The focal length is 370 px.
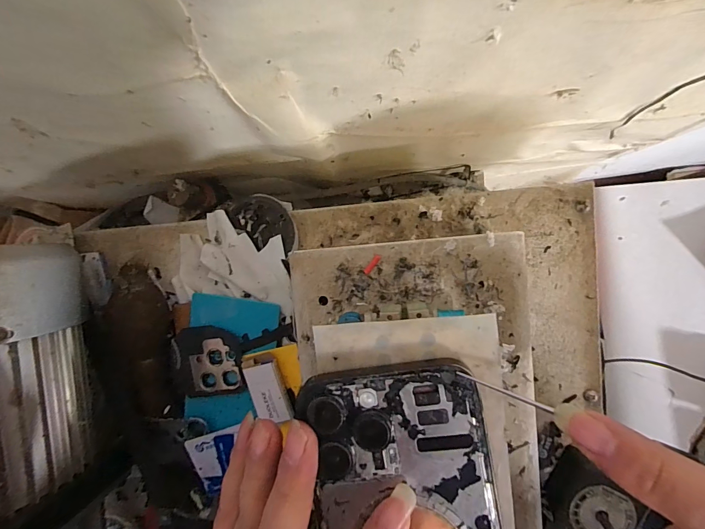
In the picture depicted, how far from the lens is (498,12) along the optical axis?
0.518 ft

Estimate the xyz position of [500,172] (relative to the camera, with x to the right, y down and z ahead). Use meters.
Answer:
(0.223, -0.139, 0.555)

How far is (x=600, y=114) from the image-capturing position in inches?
11.53

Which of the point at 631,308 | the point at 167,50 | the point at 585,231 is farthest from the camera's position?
the point at 631,308

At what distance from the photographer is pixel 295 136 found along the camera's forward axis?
27.7 centimetres

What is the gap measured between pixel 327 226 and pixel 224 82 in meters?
0.12

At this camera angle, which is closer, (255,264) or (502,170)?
(255,264)

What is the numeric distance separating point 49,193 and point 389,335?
43.4cm

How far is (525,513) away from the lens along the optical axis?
0.21 meters

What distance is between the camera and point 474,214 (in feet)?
0.90

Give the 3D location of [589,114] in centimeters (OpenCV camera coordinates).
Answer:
(18.5, -11.7, 28.8)

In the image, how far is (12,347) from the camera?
0.719 feet

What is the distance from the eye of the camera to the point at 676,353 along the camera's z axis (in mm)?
660

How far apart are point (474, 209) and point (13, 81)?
0.28 meters

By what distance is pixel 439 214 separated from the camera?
27.5 cm

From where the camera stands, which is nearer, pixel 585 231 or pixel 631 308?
pixel 585 231

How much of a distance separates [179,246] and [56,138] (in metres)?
0.11

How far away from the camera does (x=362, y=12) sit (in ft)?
0.50

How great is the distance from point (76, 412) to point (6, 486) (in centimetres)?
5.0

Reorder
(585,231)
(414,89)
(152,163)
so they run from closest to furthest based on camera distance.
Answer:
(414,89)
(585,231)
(152,163)

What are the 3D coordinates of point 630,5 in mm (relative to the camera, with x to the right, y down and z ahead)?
(118, -110, 157)

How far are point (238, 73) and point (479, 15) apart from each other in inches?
4.70
